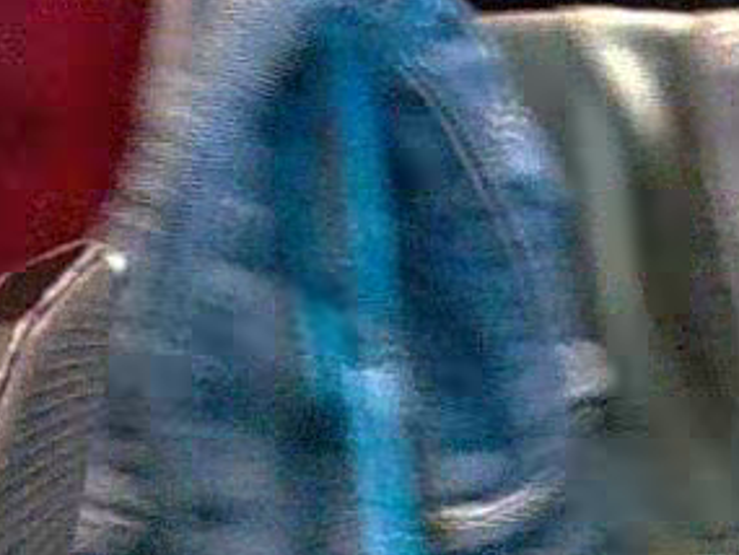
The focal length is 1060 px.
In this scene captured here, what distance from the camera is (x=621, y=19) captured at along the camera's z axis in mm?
229

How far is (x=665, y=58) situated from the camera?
0.742ft

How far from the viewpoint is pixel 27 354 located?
8.5 cm

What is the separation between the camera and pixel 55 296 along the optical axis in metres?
0.092

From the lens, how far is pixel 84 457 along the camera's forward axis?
10.0cm

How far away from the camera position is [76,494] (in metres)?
0.099

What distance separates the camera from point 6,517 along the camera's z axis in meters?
0.079

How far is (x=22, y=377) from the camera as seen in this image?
8.3 cm
